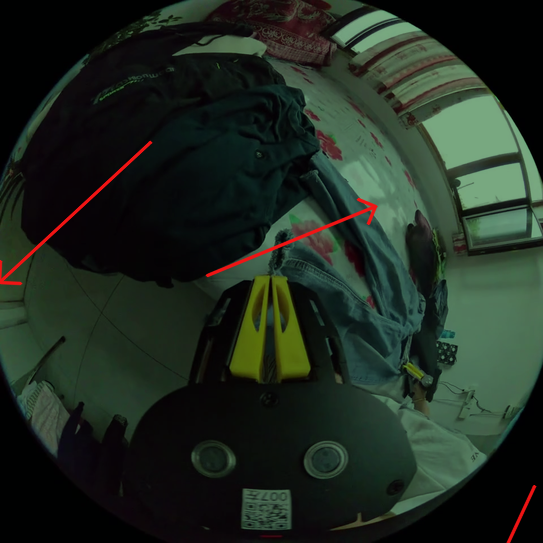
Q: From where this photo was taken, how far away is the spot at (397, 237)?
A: 581 mm
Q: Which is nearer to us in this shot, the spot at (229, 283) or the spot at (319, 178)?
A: the spot at (229, 283)
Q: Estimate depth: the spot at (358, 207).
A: 377 mm
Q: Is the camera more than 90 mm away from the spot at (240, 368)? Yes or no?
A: no
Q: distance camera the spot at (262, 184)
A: 260 mm
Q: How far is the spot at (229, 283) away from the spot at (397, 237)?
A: 741 mm
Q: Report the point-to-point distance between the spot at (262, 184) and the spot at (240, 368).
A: 287 mm
